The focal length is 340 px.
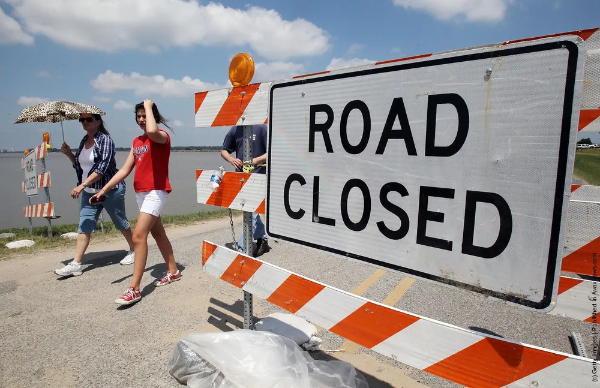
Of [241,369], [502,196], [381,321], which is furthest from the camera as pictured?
[241,369]

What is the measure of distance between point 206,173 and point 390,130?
1.62 metres

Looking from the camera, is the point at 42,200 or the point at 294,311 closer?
the point at 294,311

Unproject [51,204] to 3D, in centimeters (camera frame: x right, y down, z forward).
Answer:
(-471, 20, 637)

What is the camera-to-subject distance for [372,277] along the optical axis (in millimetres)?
4348

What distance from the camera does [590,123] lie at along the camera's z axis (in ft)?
4.37

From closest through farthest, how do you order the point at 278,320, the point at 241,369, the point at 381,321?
the point at 381,321 < the point at 241,369 < the point at 278,320

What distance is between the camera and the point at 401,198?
5.13ft

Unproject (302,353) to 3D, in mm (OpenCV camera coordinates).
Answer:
(17, 1010, 2125)

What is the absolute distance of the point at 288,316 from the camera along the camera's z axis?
2.89 meters

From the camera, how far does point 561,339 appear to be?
9.80 feet

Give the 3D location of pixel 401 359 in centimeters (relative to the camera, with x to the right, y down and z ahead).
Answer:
(49, 79, 161)

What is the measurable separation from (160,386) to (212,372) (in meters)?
0.46

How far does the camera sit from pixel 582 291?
75.0 inches

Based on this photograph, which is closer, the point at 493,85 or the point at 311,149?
the point at 493,85

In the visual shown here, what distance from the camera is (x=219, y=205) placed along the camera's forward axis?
2.67 m

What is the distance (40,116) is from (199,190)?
3.93 metres

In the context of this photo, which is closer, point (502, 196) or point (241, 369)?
point (502, 196)

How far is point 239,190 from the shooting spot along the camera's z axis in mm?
2428

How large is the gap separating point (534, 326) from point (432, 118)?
2857mm

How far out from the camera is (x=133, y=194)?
17.4 meters

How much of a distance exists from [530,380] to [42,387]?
114 inches

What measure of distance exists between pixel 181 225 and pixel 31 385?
5.43m
